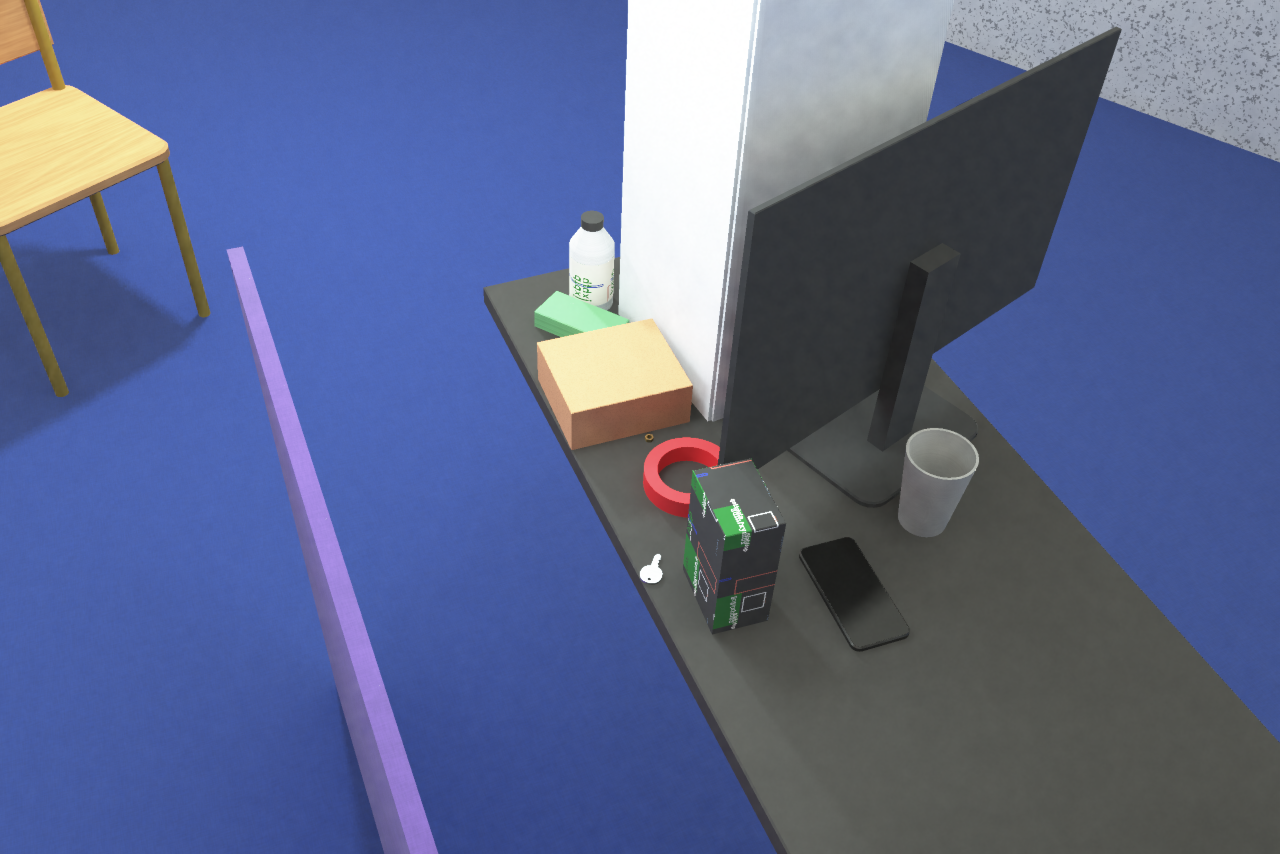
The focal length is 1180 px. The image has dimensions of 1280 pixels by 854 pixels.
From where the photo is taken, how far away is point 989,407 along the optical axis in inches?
107.91

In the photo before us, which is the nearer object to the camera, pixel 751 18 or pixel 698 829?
pixel 751 18

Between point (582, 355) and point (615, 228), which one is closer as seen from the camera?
point (582, 355)

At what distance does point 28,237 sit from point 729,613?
2584 millimetres

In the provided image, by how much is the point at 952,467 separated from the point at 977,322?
0.778 ft

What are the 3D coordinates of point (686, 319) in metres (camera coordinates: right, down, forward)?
(0.057, -0.131, 1.441)

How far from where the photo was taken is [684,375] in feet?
4.741

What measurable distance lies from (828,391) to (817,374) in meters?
0.048

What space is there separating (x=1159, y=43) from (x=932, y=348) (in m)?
2.796

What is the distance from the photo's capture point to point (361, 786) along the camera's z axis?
2000 millimetres

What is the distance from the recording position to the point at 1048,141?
133.4 centimetres

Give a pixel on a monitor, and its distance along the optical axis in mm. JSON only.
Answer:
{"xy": [890, 273], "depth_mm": 1250}

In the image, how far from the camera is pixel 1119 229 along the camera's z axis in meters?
3.287

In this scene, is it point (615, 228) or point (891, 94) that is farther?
point (615, 228)

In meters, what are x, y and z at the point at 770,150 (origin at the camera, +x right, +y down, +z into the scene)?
(0.136, -0.287, 1.228)

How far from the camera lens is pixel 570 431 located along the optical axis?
1.415m

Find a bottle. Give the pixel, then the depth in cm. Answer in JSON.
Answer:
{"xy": [592, 262], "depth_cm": 156.1}

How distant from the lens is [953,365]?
2843 mm

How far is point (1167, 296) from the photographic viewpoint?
3.074m
